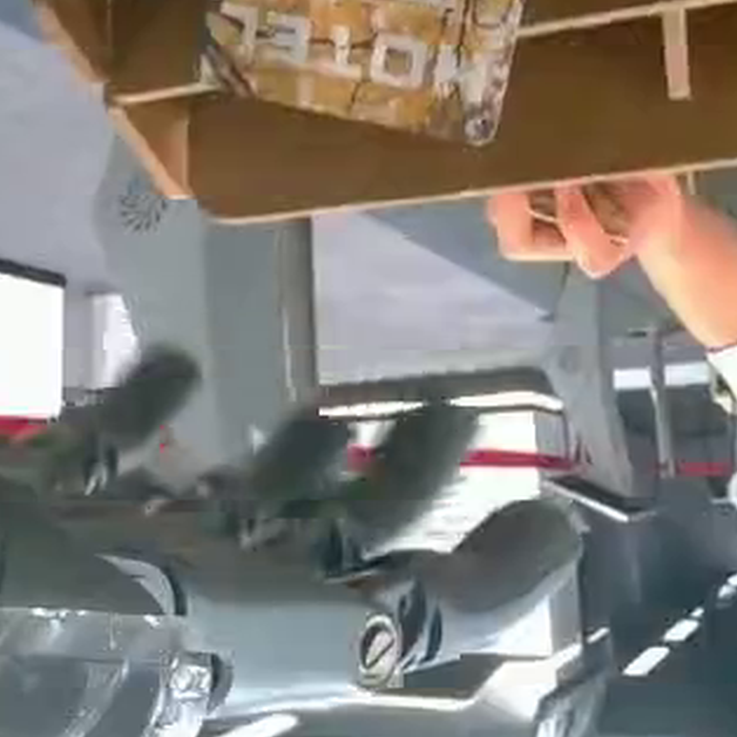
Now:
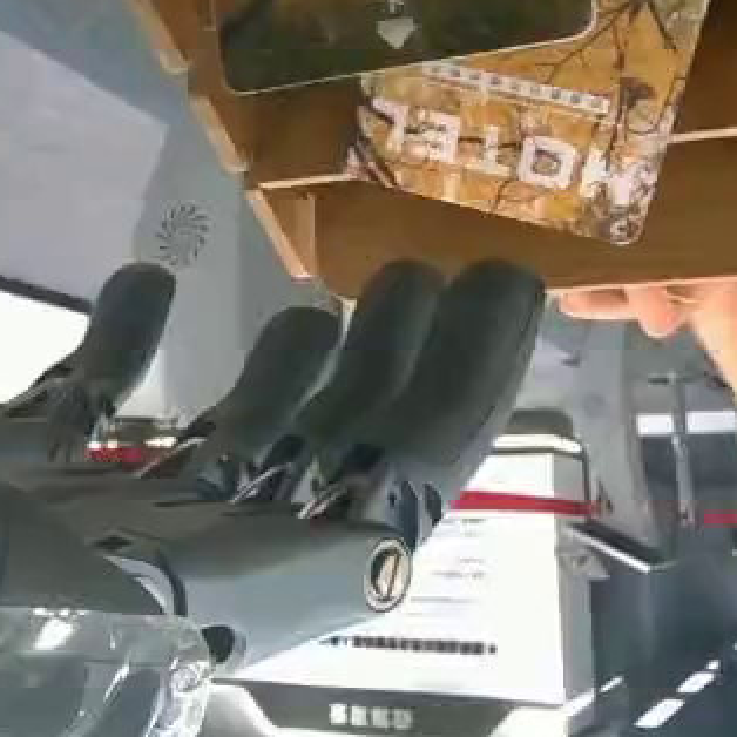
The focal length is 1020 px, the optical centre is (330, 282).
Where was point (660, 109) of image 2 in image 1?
[508, 0]
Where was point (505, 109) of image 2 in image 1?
[354, 7]
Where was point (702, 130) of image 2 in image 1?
[553, 21]
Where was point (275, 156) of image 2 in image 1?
[131, 69]
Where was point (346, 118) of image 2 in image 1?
[195, 24]
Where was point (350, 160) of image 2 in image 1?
[204, 69]
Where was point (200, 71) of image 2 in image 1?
out of view
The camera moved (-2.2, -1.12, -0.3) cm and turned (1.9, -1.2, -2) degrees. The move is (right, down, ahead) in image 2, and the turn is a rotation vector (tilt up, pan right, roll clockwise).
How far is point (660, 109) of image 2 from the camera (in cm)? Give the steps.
In image 1: (508, 0)
Lens distortion: small
Corrected for the turn = (508, 0) rotated by (-1.9, 1.2, 2) degrees = (538, 42)
Disparity in x = 538 − 660 = -122 px
Pixels from centre = 538 − 330 = 208 px
Depth = (focal length × move right − pixels from centre × move ahead) ÷ disparity = (1020 × (-2.2) − 208 × (-0.3)) ÷ (-122) = (-2244 − (-62.4)) ÷ (-122) = -2181.6 ÷ (-122) = 17.9 cm
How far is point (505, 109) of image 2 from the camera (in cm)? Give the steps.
In image 1: (354, 7)
Lens distortion: small
Corrected for the turn = (354, 7) rotated by (-1.9, 1.2, 2) degrees = (384, 44)
Disparity in x = 384 − 505 = -121 px
Pixels from centre = 384 − 330 = 54 px
Depth = (focal length × move right − pixels from centre × move ahead) ÷ disparity = (1020 × (-2.2) − 54 × (-0.3)) ÷ (-121) = (-2244 − (-16.2)) ÷ (-121) = -2227.8 ÷ (-121) = 18.4 cm
